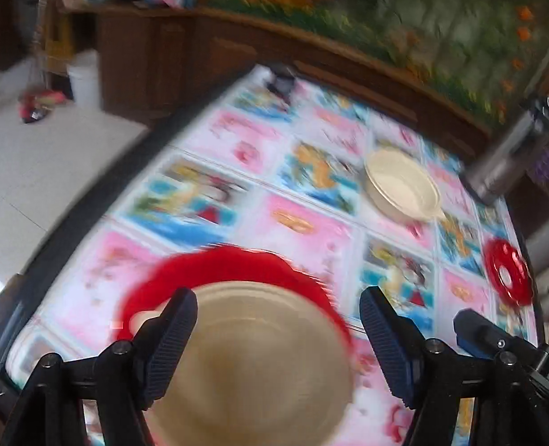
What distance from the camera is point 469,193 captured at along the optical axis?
0.541 metres

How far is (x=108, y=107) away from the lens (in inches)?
57.09

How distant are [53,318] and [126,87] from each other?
5.158 feet

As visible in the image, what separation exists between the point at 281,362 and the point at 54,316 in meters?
0.227

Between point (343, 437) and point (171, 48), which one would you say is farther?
point (171, 48)

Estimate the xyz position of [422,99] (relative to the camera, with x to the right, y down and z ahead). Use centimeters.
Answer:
(72.5, -60.6, 111.7)

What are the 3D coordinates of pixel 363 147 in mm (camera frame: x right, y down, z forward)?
(177, -149, 513)

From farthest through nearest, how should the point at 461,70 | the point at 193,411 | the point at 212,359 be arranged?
the point at 461,70 → the point at 212,359 → the point at 193,411

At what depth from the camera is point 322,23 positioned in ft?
3.442

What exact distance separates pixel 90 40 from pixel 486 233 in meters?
2.367

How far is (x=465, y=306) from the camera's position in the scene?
0.341 meters

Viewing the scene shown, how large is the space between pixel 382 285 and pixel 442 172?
0.397 meters

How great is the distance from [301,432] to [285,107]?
53.5 centimetres

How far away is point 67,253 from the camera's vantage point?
0.798 ft

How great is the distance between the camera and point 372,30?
101.9 centimetres

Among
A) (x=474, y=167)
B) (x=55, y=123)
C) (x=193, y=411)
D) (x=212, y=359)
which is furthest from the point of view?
(x=55, y=123)

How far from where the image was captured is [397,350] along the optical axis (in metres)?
0.076

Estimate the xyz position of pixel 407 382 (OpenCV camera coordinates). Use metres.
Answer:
(0.040, 0.048, 0.065)

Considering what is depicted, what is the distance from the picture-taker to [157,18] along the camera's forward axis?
100.5 cm

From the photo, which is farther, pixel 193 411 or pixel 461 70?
pixel 461 70

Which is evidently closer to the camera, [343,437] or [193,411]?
[193,411]

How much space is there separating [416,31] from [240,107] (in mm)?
1112

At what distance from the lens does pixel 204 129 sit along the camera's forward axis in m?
0.423
